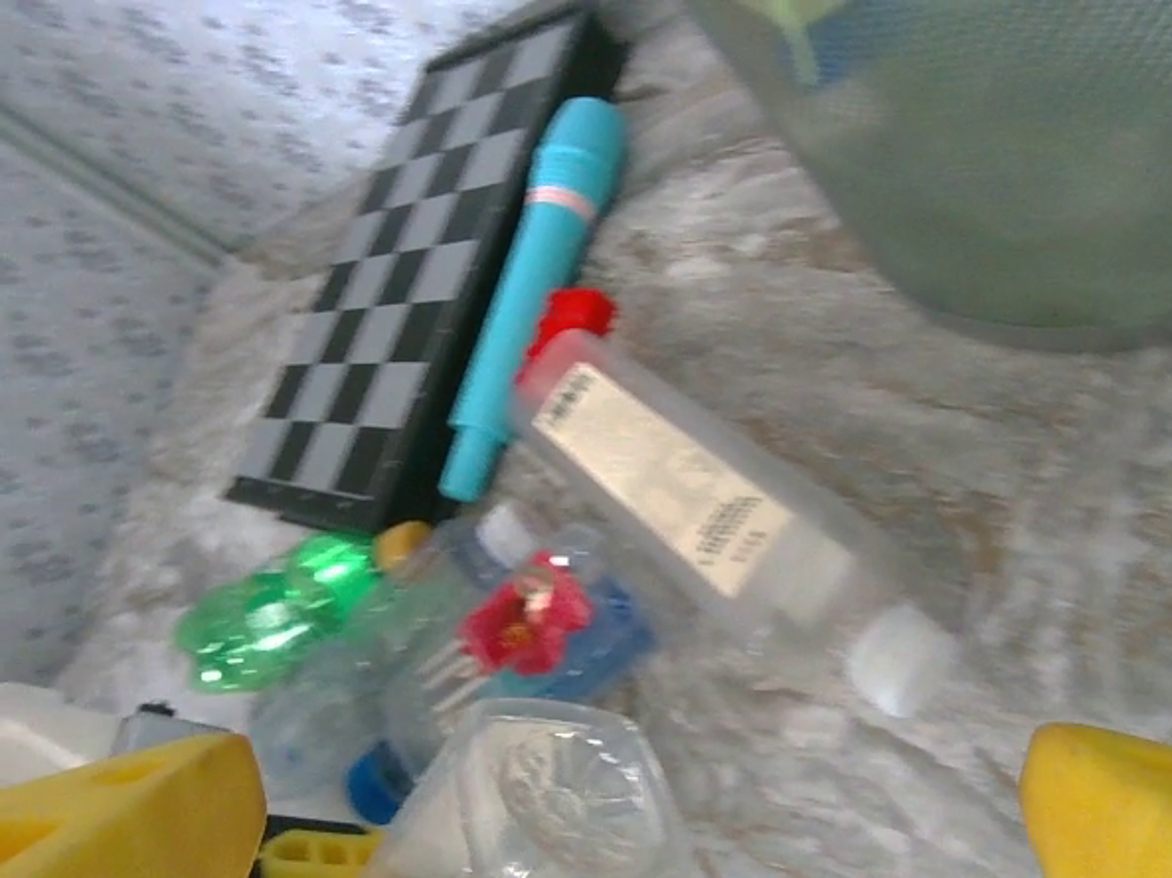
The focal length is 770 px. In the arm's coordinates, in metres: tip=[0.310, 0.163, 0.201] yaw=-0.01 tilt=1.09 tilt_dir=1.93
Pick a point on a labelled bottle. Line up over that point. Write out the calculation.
Labelled bottle: pixel (692, 505)
Spot straight below the gripper: (997, 851)
Error right in the image ≈ -0.059 m
Error up in the image ≈ 0.105 m
Image right, in the arm's axes = (cos(yaw), sin(yaw)) = (cos(-0.01), sin(-0.01)) = (1.000, -0.010)
Image up, in the arm's axes = (-sin(yaw), cos(yaw)) = (0.010, 1.000)
Move = error right × image right + error up × image up = -0.059 × (1.000, -0.010) + 0.105 × (0.010, 1.000) = (-0.058, 0.106) m
Goal = tip + move = (0.310, 0.163) + (-0.058, 0.106) = (0.252, 0.269) m
Distance to move = √((-0.058)² + 0.106²) = 0.121 m
Lined up before moving (within 0.02 m)? 0.121 ≥ 0.02, so no
